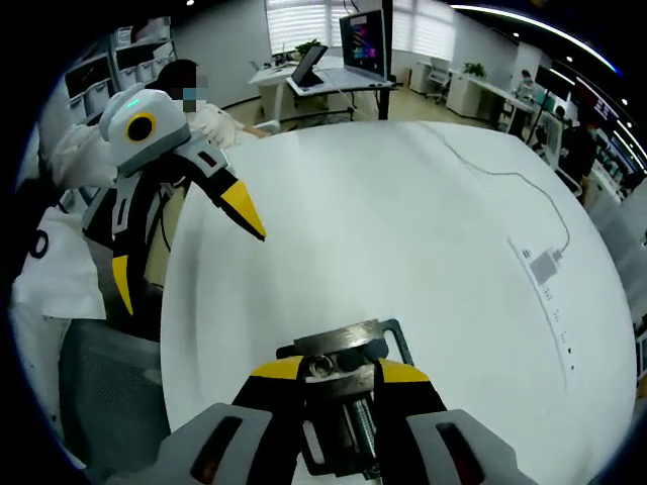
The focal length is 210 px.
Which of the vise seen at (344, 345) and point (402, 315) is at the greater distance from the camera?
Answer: point (402, 315)
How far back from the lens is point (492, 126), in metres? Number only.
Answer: 2.300
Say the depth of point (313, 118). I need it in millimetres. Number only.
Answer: 2221
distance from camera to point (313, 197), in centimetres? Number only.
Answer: 33.5
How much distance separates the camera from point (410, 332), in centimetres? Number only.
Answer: 21.8
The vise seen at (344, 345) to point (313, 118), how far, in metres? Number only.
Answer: 2.715
